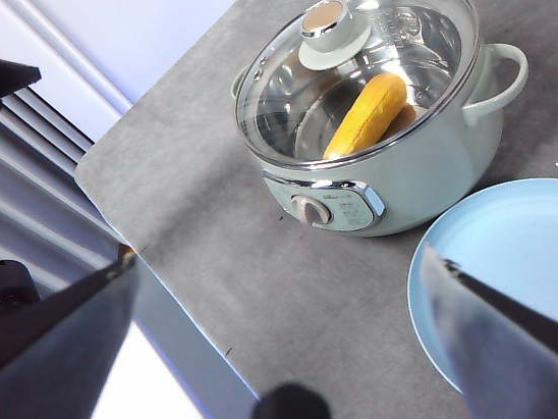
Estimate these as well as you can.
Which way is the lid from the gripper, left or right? right
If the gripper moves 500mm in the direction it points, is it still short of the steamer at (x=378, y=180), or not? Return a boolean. false
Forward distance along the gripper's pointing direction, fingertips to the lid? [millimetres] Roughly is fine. 417mm
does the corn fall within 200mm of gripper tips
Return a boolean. false
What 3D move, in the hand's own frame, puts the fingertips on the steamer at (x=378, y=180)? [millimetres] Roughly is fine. 79mm right; 68mm down; 240mm forward
